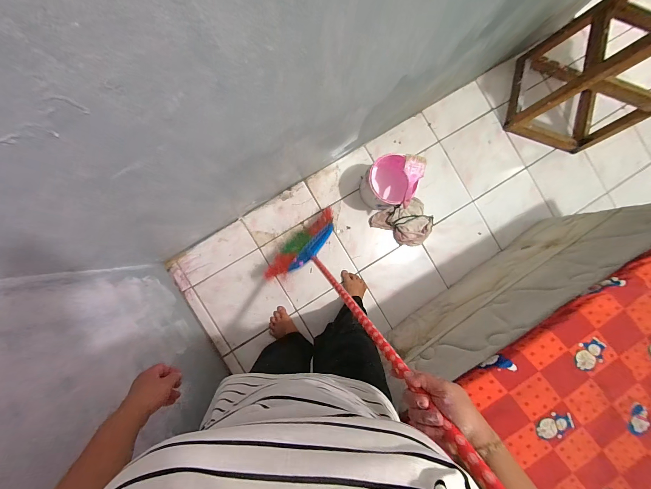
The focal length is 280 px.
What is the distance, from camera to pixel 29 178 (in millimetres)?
311

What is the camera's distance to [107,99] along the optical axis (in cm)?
27.4

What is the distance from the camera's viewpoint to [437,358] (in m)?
0.753

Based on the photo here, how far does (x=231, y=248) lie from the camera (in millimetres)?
1036

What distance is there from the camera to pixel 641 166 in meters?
1.143

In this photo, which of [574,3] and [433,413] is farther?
[574,3]

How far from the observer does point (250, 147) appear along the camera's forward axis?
0.568m

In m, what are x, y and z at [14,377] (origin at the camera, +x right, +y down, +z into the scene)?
(-0.456, 0.195, 0.403)

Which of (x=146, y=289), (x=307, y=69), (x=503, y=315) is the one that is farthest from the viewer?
(x=146, y=289)

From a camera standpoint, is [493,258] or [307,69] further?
[493,258]

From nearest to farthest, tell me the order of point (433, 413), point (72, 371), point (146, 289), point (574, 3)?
point (433, 413)
point (72, 371)
point (146, 289)
point (574, 3)

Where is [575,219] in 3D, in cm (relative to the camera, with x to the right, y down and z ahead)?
(88.2, -8.9, 96.9)

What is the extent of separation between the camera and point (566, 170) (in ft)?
3.777

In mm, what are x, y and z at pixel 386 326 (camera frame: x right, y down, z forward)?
(239, 318, 1073)

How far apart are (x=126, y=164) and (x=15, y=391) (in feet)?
1.198

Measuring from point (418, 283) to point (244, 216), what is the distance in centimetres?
73.8

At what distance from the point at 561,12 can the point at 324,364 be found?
56.70 inches

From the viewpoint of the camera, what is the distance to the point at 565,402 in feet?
1.822

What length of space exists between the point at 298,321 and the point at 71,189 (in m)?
0.807

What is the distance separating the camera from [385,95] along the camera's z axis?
70.8 cm

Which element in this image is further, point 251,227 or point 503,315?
point 251,227

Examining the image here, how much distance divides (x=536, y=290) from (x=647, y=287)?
202 millimetres

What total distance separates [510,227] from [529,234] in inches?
2.89
